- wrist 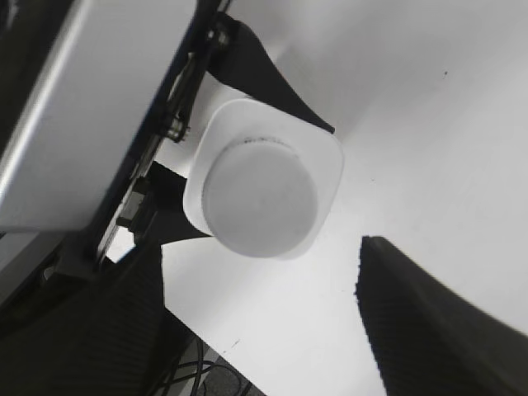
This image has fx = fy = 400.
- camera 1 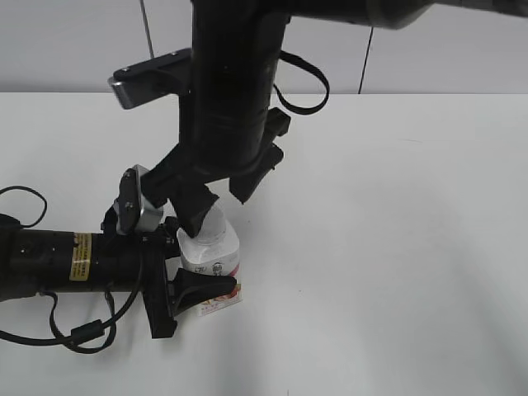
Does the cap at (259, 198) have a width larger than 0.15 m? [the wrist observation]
No
